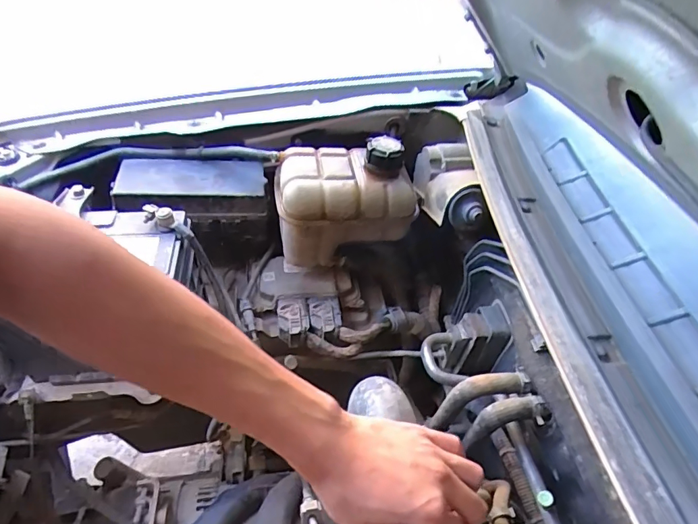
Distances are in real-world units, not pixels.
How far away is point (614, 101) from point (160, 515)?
2.392ft

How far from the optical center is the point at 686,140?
29.8 centimetres

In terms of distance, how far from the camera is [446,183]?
2.107 ft

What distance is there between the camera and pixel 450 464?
0.37 meters

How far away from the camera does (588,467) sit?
448mm

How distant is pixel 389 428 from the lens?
38.3 cm

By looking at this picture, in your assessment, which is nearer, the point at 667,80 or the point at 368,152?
the point at 667,80

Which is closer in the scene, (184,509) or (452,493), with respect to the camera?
(452,493)

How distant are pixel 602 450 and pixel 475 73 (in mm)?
624

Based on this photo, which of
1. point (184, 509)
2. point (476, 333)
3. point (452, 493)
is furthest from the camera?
point (184, 509)

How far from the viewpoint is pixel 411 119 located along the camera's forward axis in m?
0.75

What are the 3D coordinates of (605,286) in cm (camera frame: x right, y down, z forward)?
(24.0, 2.3, 43.2)

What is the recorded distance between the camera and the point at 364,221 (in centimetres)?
63.9

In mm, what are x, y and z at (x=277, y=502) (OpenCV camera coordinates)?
(-91, 306, 588)

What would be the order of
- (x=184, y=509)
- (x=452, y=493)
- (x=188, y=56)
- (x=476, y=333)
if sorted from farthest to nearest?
(x=184, y=509) > (x=476, y=333) > (x=188, y=56) > (x=452, y=493)

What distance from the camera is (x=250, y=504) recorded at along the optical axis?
23.10 inches

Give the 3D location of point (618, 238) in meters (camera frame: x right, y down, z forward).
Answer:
(0.276, -0.025, 0.474)

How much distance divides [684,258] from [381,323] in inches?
14.40

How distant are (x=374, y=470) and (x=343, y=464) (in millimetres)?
24

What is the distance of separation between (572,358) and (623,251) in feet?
0.54

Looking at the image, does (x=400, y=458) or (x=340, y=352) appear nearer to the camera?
(x=400, y=458)

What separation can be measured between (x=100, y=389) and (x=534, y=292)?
0.56m

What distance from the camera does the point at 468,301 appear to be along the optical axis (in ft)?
2.35
